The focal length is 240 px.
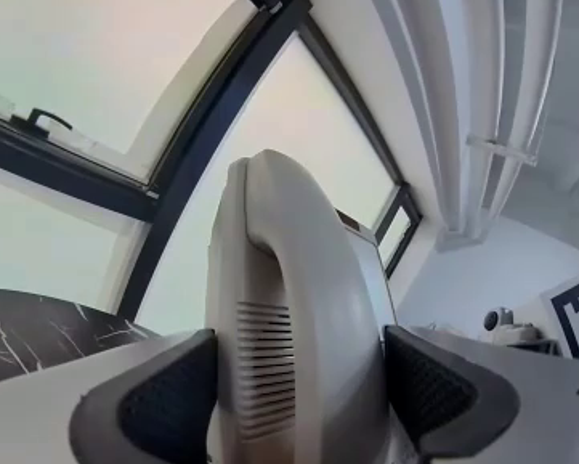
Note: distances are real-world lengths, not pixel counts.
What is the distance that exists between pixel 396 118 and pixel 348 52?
0.440 metres

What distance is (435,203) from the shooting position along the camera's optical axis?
194.0 cm

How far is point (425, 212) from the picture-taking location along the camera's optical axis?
7.855 ft

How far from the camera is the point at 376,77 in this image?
35.12 inches

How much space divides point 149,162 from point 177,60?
32.9 centimetres

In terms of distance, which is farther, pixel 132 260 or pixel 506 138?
pixel 506 138

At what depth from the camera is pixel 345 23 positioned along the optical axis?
0.675 meters

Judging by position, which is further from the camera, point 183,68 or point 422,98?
point 422,98

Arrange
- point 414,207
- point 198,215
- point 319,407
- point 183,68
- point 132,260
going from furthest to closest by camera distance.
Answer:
point 414,207
point 198,215
point 132,260
point 183,68
point 319,407

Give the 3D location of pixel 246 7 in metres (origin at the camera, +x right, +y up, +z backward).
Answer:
(-0.155, 0.741, -0.613)

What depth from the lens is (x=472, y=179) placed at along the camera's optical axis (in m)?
1.578

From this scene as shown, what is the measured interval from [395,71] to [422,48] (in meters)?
0.228

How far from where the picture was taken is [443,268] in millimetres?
2963

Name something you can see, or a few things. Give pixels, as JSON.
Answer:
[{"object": "handset", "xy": [286, 378]}]

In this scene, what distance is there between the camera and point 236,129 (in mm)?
846

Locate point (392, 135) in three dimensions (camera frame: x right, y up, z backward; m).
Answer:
(0.612, 0.572, -1.304)

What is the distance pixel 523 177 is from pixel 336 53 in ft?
11.996

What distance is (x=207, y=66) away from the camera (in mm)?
658
